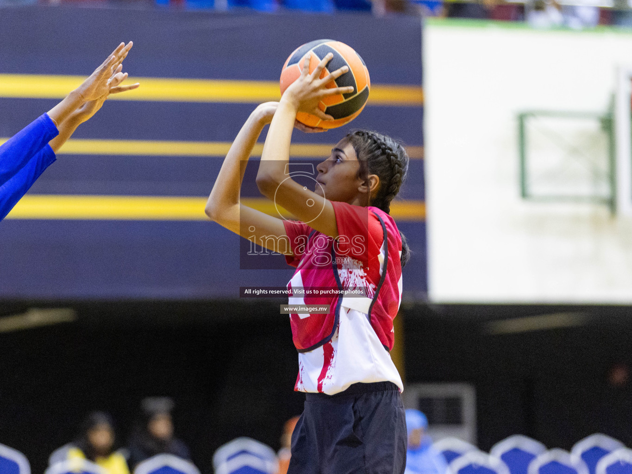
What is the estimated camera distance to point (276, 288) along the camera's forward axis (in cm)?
1286

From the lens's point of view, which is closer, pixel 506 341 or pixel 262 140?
pixel 262 140

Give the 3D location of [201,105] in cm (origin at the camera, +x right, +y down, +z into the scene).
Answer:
(-122, -139, 1540)

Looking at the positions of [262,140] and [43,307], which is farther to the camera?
[43,307]

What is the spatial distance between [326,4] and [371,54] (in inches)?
36.6

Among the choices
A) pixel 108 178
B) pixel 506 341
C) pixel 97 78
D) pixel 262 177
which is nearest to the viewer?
pixel 262 177

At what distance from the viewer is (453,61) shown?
16.0 meters

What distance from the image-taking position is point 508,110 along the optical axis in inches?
632

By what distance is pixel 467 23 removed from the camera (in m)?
16.2

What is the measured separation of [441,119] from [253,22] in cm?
230

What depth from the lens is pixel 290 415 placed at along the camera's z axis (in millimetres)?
22904

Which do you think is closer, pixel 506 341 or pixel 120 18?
pixel 120 18

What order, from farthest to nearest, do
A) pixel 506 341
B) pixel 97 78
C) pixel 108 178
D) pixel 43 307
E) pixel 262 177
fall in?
1. pixel 506 341
2. pixel 43 307
3. pixel 108 178
4. pixel 97 78
5. pixel 262 177

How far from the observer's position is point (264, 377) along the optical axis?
2313 cm

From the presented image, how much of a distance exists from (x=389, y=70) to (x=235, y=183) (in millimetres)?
10576

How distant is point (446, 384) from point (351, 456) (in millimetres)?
19550

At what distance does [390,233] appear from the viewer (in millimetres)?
5186

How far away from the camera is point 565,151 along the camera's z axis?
1605cm

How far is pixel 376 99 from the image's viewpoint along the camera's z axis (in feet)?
51.2

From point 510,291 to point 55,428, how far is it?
9.37m

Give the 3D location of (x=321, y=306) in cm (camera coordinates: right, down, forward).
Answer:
(2, 24, 513)

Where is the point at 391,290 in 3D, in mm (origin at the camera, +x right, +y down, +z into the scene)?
(273, 195, 5272)

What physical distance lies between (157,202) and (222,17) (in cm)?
219
